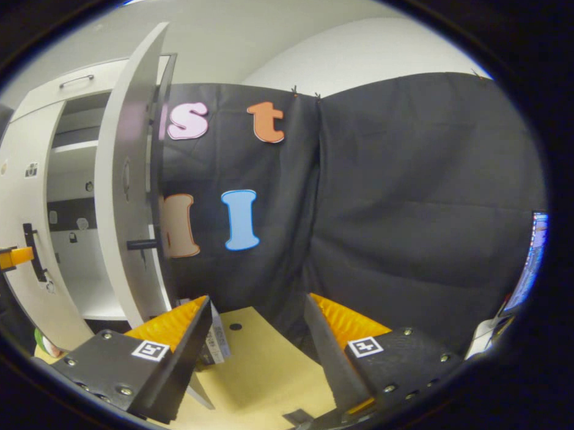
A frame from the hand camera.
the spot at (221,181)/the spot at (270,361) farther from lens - the spot at (221,181)
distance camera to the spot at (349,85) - 66 cm
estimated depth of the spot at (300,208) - 70 cm
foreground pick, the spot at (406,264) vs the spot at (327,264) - the spot at (406,264)
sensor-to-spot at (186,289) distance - 54 cm
